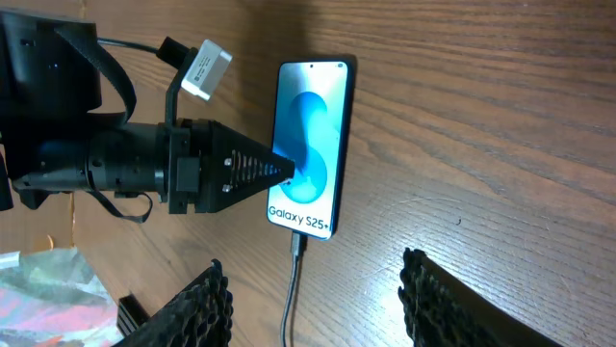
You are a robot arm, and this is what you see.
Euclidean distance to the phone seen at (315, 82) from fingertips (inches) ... 8.5
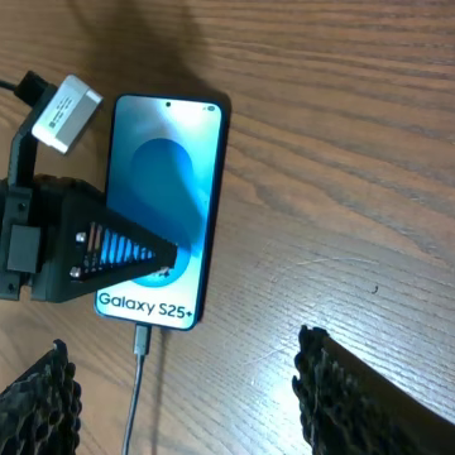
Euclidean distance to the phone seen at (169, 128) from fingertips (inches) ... 8.1
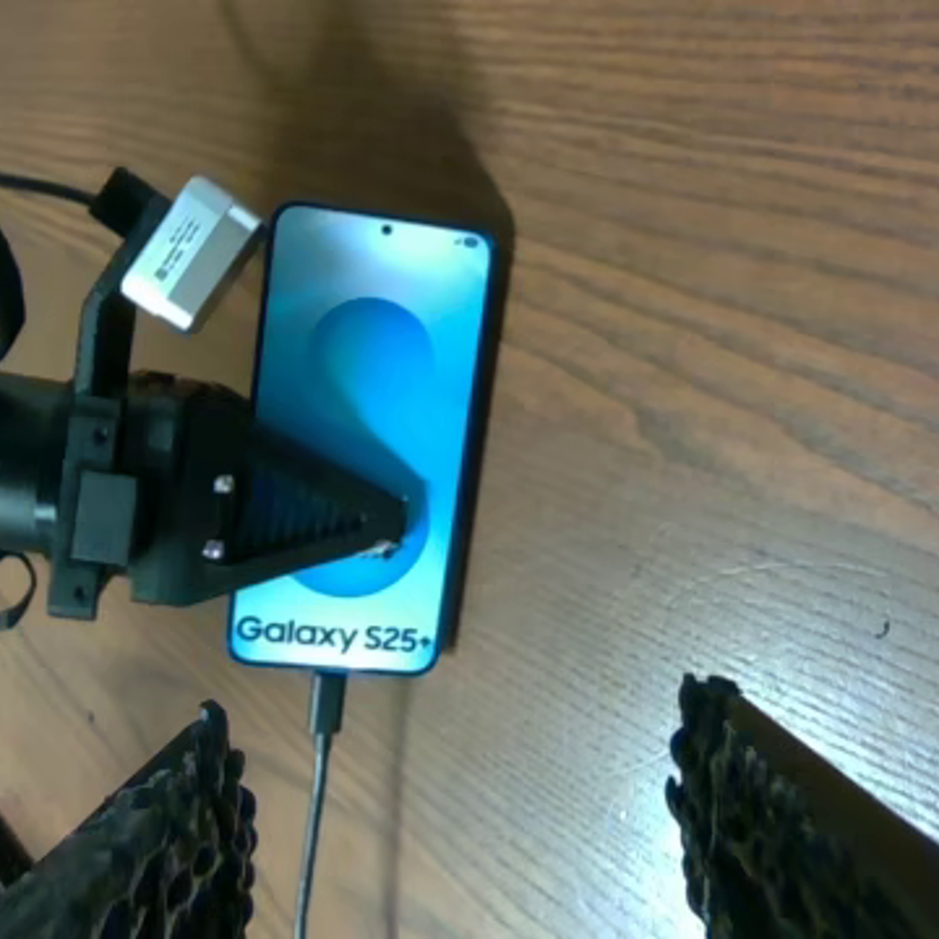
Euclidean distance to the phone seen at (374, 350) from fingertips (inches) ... 7.7
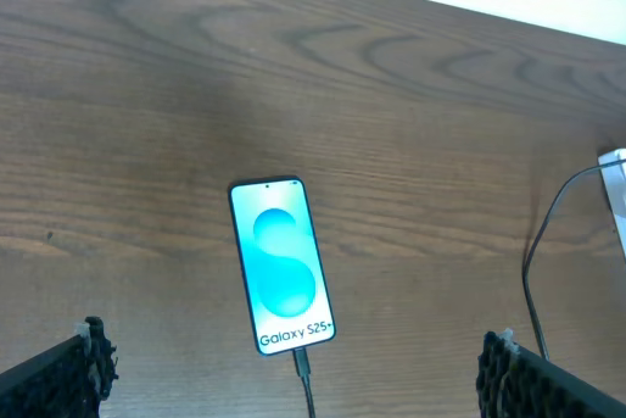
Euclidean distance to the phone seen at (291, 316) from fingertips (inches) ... 10.5
